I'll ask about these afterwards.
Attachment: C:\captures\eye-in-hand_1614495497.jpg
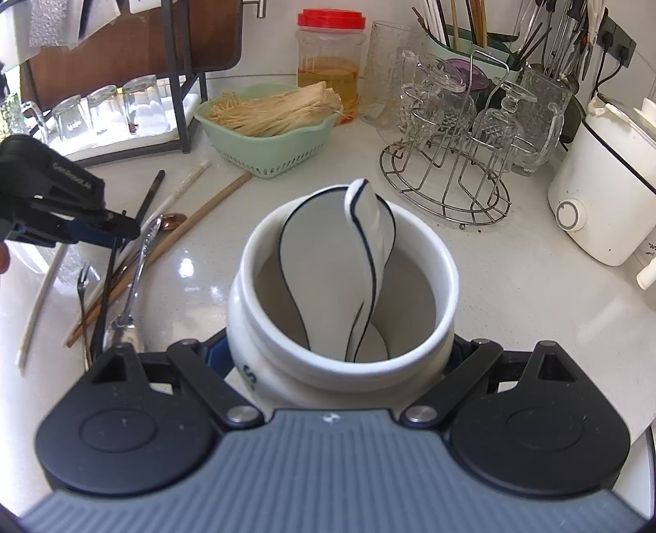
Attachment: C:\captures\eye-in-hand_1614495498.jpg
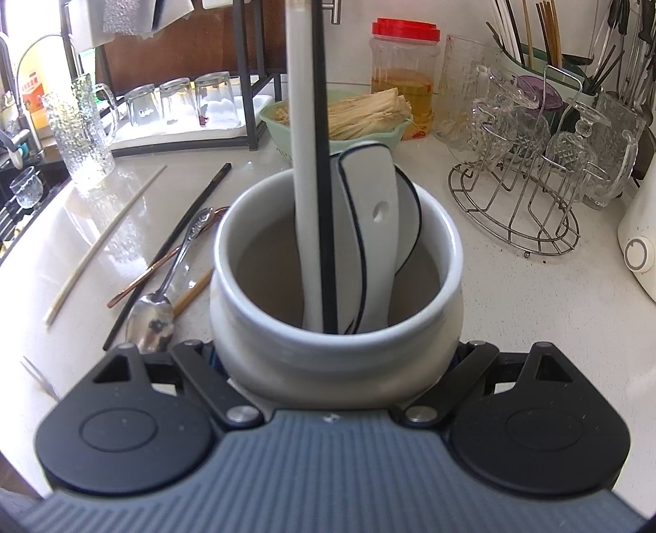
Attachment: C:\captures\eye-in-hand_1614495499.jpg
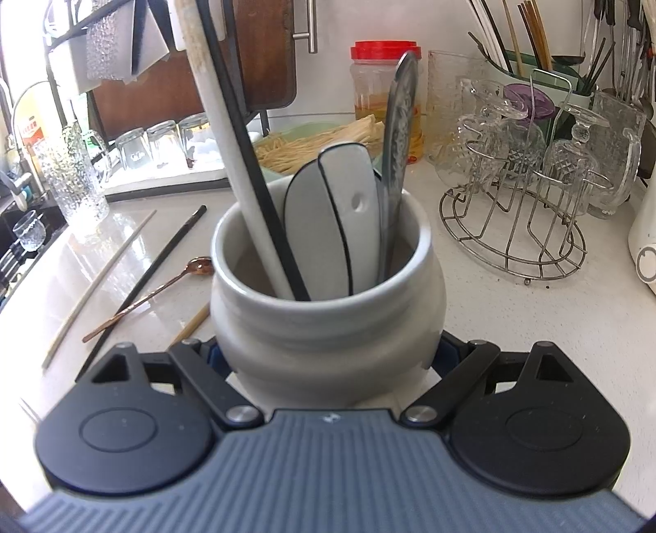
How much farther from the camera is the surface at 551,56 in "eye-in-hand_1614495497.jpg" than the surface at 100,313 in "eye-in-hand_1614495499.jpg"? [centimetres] 12.1cm
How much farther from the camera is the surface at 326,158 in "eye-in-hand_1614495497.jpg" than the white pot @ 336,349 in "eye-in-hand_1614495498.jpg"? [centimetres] 29.7cm
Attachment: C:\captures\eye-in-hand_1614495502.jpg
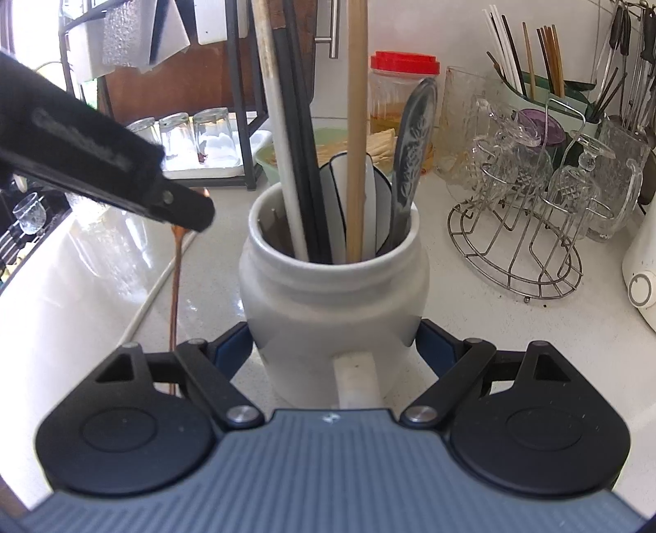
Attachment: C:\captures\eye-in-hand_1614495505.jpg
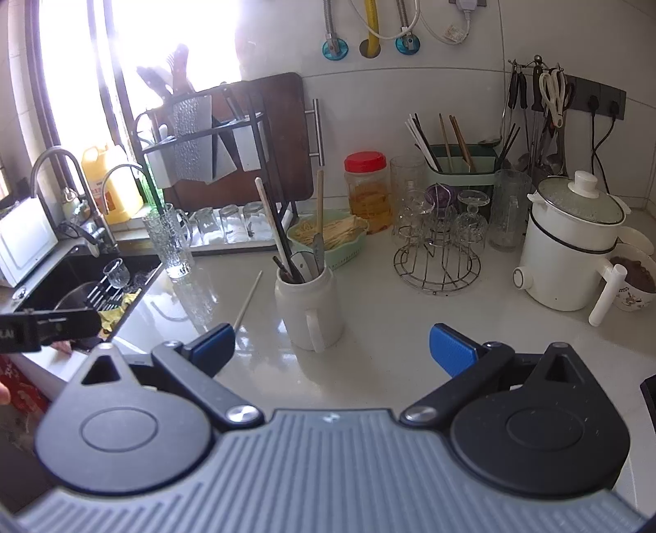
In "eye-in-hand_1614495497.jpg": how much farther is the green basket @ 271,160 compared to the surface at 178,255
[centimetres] approximately 4.3cm
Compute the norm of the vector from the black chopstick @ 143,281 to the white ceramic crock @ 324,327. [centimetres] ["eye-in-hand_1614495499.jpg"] approximately 26.6cm
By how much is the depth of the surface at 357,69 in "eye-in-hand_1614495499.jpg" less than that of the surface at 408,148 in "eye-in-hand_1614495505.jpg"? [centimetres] 26.7cm
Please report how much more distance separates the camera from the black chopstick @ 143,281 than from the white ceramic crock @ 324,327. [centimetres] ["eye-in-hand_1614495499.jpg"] approximately 18.9cm
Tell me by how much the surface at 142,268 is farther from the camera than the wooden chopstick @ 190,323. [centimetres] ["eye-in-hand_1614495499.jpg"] approximately 5.7cm
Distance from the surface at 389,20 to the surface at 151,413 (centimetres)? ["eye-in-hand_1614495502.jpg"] approximately 44.3cm
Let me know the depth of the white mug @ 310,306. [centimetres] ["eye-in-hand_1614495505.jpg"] approximately 37.5cm
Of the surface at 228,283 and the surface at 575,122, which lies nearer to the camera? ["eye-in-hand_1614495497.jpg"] the surface at 228,283
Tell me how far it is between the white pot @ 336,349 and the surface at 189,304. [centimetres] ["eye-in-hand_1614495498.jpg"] approximately 19.0cm
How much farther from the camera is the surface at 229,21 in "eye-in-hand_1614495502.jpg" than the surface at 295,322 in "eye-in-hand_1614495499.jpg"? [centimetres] 12.9cm
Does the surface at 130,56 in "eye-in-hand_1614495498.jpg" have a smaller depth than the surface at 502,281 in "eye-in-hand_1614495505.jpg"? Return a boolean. true
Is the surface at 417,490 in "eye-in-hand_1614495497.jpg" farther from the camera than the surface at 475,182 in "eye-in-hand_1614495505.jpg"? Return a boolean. false
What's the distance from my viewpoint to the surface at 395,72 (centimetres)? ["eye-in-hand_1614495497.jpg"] approximately 36.1cm
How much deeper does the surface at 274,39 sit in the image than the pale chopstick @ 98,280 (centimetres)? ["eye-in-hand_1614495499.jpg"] approximately 6.6cm
